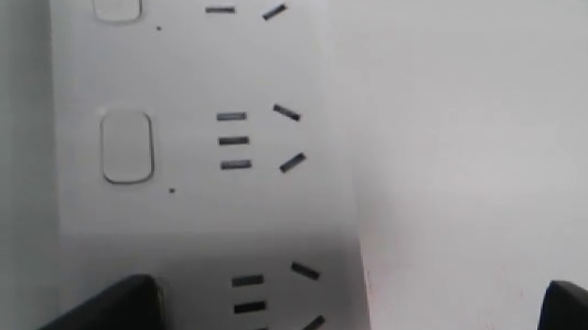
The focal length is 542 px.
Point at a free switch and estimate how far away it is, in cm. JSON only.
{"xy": [126, 148], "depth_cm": 12.2}
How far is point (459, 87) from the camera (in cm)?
17.7
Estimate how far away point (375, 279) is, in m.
0.162
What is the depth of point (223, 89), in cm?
12.8
